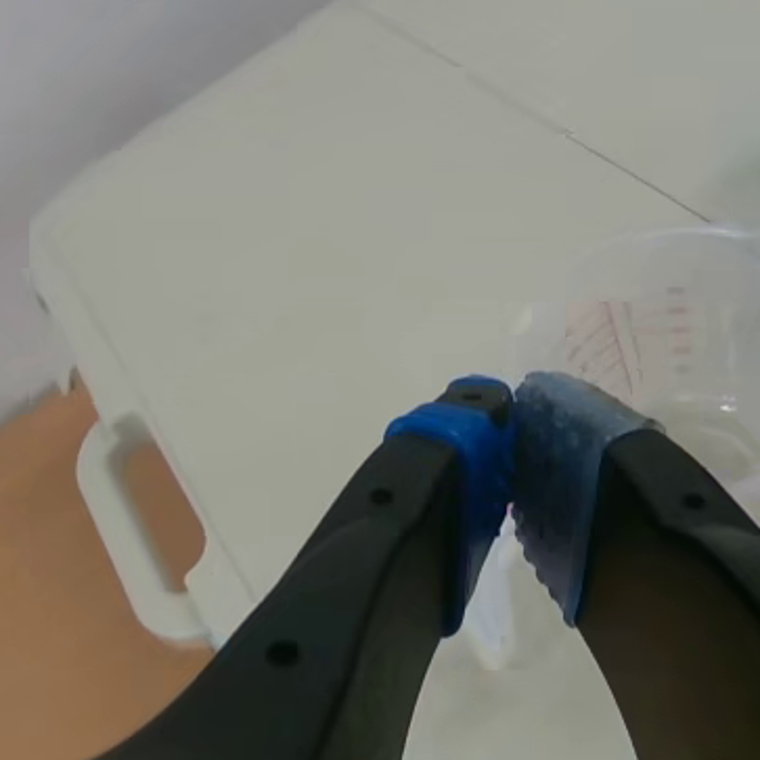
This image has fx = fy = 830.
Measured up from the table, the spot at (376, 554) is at 21.0 centimetres.
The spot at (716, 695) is 20.0 centimetres above the table.
